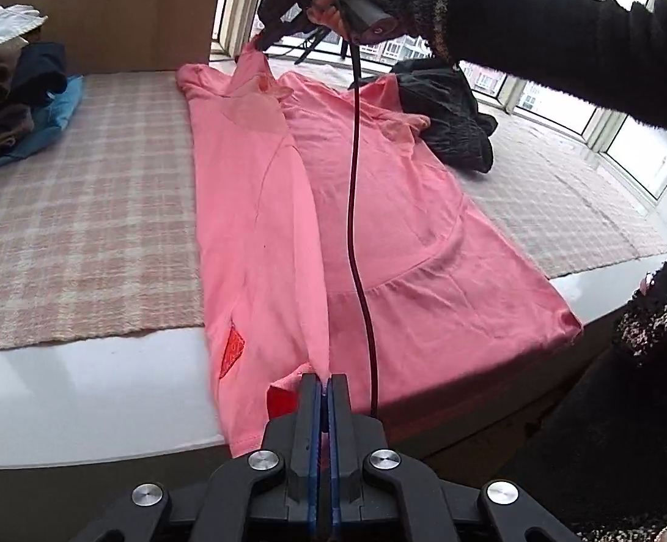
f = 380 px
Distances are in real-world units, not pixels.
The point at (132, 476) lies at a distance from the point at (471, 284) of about 32.3 cm.
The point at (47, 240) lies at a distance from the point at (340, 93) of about 53.9 cm.
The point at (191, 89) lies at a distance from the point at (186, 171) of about 20.6 cm.
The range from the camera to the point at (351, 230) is 34.9 cm.
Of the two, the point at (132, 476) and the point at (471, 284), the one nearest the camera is the point at (132, 476).
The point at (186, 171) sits 35.6 cm from the camera.
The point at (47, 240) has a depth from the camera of 24.6 cm.
